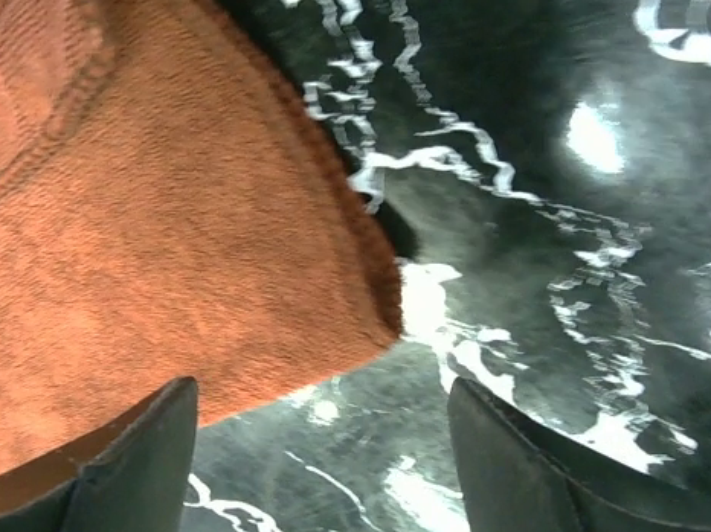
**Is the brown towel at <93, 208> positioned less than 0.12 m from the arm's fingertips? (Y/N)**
Y

